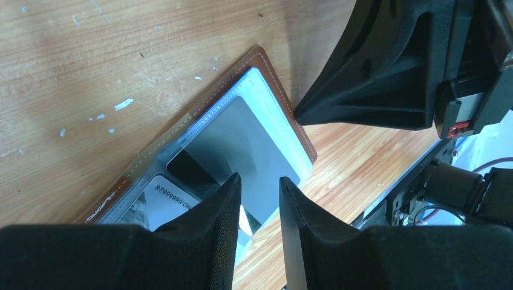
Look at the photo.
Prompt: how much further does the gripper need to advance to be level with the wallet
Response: about 18 millimetres

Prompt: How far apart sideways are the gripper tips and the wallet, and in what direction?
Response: 13 millimetres to the left

